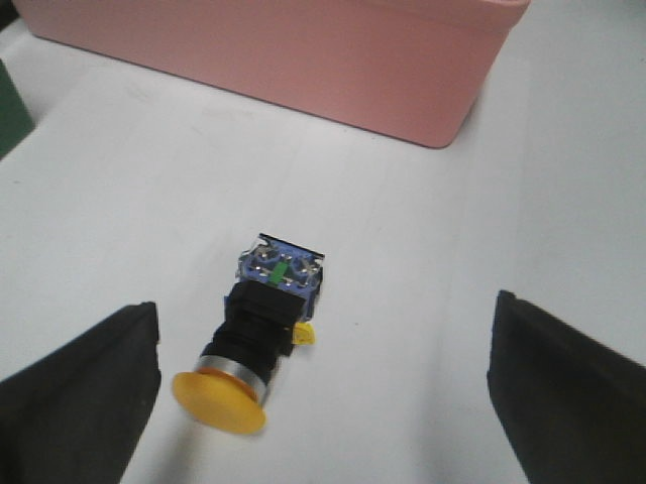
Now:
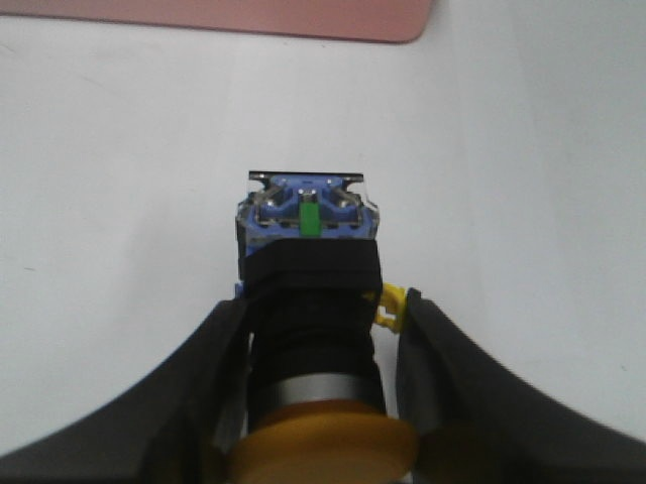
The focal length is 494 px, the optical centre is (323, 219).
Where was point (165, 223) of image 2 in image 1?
[226, 247]
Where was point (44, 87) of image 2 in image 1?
[163, 128]
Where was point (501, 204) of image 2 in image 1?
[476, 289]
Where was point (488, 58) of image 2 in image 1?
[497, 174]
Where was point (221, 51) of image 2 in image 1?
[295, 127]
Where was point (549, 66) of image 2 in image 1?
[545, 190]
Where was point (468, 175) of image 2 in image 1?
[457, 262]
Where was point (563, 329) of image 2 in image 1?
hidden
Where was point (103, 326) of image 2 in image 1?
[170, 310]
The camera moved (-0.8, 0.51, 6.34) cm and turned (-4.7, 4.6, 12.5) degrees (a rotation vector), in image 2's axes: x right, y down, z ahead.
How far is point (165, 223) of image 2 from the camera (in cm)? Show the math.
In image 1: (226, 247)
Lens distortion: small
With the camera's turn undone = (226, 247) rotated by (4.7, -4.6, -12.5) degrees = (189, 232)
Parallax in x = 189 - 165 = 24 px
Pixels from centre = 189 - 323 = -134 px
Depth = (focal length * move right - pixels from centre * move ahead) / parallax = (494 * (-0.8) - (-134) * 6.34) / 24 = (-395.2 - (-849.56)) / 24 = 454.36 / 24 = 18.9 cm
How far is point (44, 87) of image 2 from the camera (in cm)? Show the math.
In image 1: (163, 128)
Lens distortion: small
With the camera's turn undone = (163, 128) rotated by (4.7, -4.6, -12.5) degrees = (94, 125)
Parallax in x = 94 - 44 = 50 px
Pixels from centre = 94 - 323 = -229 px
Depth = (focal length * move right - pixels from centre * move ahead) / parallax = (494 * (-0.8) - (-229) * 6.34) / 50 = (-395.2 - (-1451.86)) / 50 = 1056.66 / 50 = 21.1 cm
